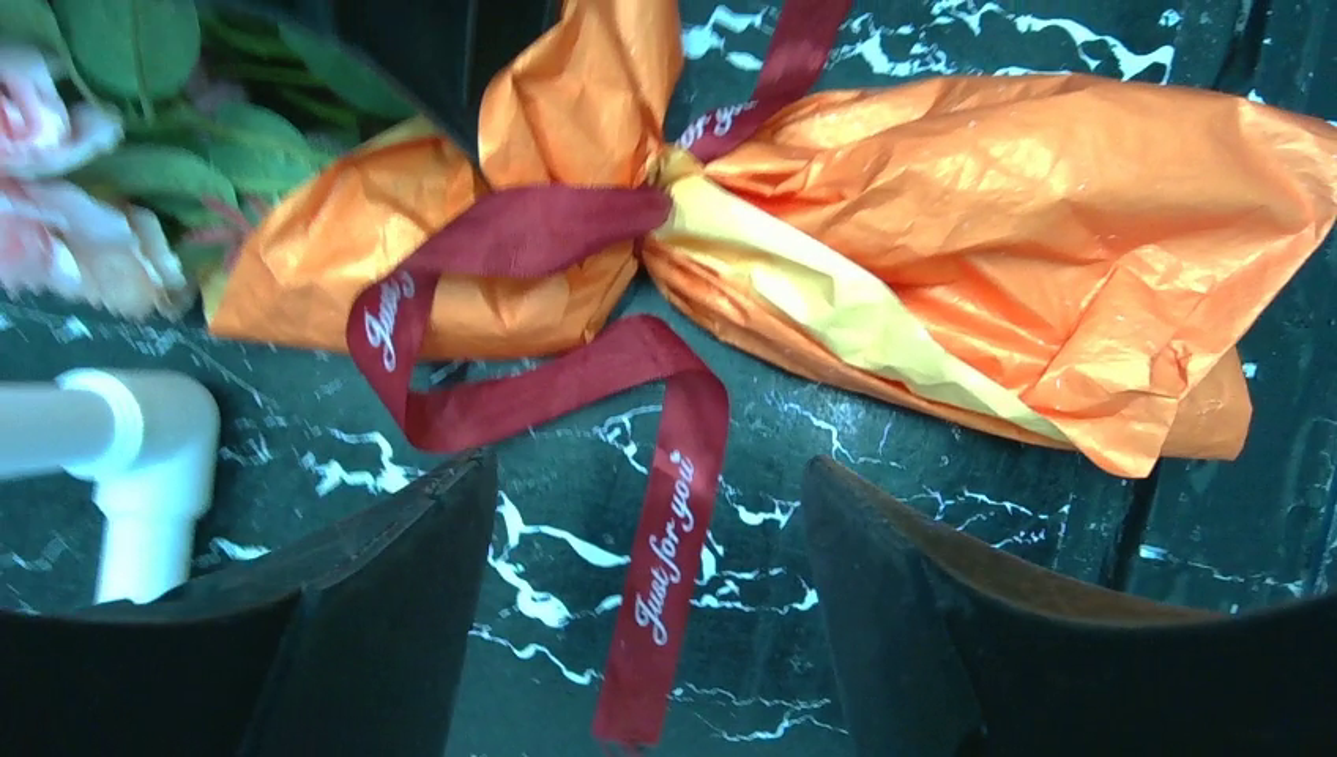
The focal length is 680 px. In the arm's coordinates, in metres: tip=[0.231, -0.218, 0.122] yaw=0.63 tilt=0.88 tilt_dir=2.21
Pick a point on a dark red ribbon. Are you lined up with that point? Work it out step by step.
Dark red ribbon: at (532, 229)
Going straight down, the gripper lands at: (654, 434)
Error right in the picture ≈ -0.032 m
Error up in the picture ≈ 0.061 m
Picture right, in the arm's axes = (cos(yaw), sin(yaw)) = (cos(0.63), sin(0.63)) = (0.808, 0.589)
Picture up, in the arm's axes = (-sin(yaw), cos(yaw)) = (-0.589, 0.808)
Move = error right × picture right + error up × picture up = -0.032 × (0.808, 0.589) + 0.061 × (-0.589, 0.808) = (-0.062, 0.030) m
New position = tip + move = (0.231, -0.218) + (-0.062, 0.030) = (0.169, -0.188) m
Length of the move = √((-0.062)² + 0.030²) = 0.069 m
Lined up (within 0.02 m)? 0.069 ≥ 0.02, so no
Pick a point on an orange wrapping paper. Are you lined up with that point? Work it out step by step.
Orange wrapping paper: at (1083, 216)
Going straight down, the gripper lands at: (654, 434)
Error right in the picture ≈ 0.124 m
Error up in the picture ≈ 0.067 m
Picture right, in the arm's axes = (cos(yaw), sin(yaw)) = (cos(0.63), sin(0.63)) = (0.808, 0.589)
Picture up, in the arm's axes = (-sin(yaw), cos(yaw)) = (-0.589, 0.808)
Move = error right × picture right + error up × picture up = 0.124 × (0.808, 0.589) + 0.067 × (-0.589, 0.808) = (0.061, 0.127) m
New position = tip + move = (0.231, -0.218) + (0.061, 0.127) = (0.292, -0.091) m
Length of the move = √(0.061² + 0.127²) = 0.141 m
Lined up (within 0.02 m)? 0.141 ≥ 0.02, so no
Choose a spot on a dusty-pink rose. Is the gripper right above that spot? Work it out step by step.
Dusty-pink rose: at (85, 251)
Going straight down, the gripper lands at: (654, 434)
Error right in the picture ≈ -0.172 m
Error up in the picture ≈ 0.058 m
Picture right, in the arm's axes = (cos(yaw), sin(yaw)) = (cos(0.63), sin(0.63)) = (0.808, 0.589)
Picture up, in the arm's axes = (-sin(yaw), cos(yaw)) = (-0.589, 0.808)
Move = error right × picture right + error up × picture up = -0.172 × (0.808, 0.589) + 0.058 × (-0.589, 0.808) = (-0.173, -0.054) m
New position = tip + move = (0.231, -0.218) + (-0.173, -0.054) = (0.058, -0.272) m
Length of the move = √((-0.173)² + (-0.054)²) = 0.181 m
Lined up (within 0.02 m)? 0.181 ≥ 0.02, so no
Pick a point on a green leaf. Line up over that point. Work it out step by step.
Green leaf: at (131, 38)
Going straight down, the gripper lands at: (654, 434)
Error right in the picture ≈ -0.145 m
Error up in the picture ≈ 0.114 m
Picture right, in the arm's axes = (cos(yaw), sin(yaw)) = (cos(0.63), sin(0.63)) = (0.808, 0.589)
Picture up, in the arm's axes = (-sin(yaw), cos(yaw)) = (-0.589, 0.808)
Move = error right × picture right + error up × picture up = -0.145 × (0.808, 0.589) + 0.114 × (-0.589, 0.808) = (-0.184, 0.007) m
New position = tip + move = (0.231, -0.218) + (-0.184, 0.007) = (0.047, -0.211) m
Length of the move = √((-0.184)² + 0.007²) = 0.184 m
Lined up before the move (within 0.02 m)? 0.184 ≥ 0.02, so no
